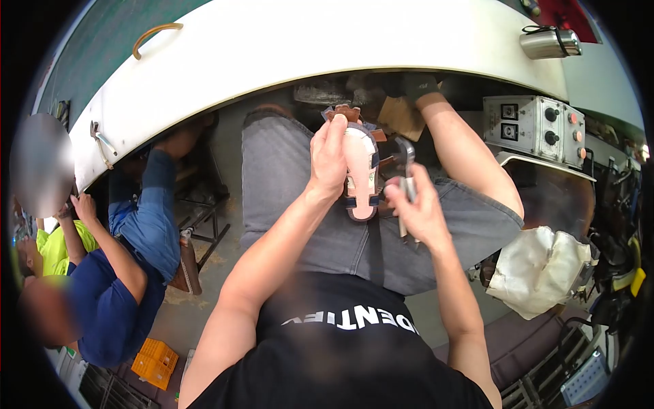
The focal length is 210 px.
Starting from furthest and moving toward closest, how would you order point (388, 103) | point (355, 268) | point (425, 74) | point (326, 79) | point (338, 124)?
1. point (326, 79)
2. point (388, 103)
3. point (425, 74)
4. point (355, 268)
5. point (338, 124)

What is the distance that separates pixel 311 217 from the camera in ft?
0.987

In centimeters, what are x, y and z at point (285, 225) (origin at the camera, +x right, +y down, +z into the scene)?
(-7.0, 2.2, 29.4)

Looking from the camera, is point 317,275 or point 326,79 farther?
point 326,79

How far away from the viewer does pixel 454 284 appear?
29.5 centimetres

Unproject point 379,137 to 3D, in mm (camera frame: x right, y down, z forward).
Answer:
(67, -110, 299)

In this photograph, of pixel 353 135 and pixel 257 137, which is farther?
pixel 257 137

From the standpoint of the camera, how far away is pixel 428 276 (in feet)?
1.288

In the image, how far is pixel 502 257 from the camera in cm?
33.6

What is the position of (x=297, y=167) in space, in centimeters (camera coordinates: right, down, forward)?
(-7.2, -8.1, 39.0)

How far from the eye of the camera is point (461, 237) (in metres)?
0.344

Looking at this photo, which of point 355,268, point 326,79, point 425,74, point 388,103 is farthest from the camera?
point 326,79

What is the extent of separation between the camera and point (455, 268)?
0.970 ft

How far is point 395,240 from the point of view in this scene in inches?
15.51

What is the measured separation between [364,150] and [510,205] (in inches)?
11.72

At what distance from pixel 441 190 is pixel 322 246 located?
0.265 metres

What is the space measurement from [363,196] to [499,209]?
10.33 inches

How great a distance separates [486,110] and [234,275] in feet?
2.999

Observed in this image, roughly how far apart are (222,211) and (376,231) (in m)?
1.021

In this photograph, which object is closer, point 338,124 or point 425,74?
point 338,124

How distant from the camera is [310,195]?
0.949ft

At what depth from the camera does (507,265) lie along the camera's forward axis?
315mm

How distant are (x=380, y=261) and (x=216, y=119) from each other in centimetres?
105.7
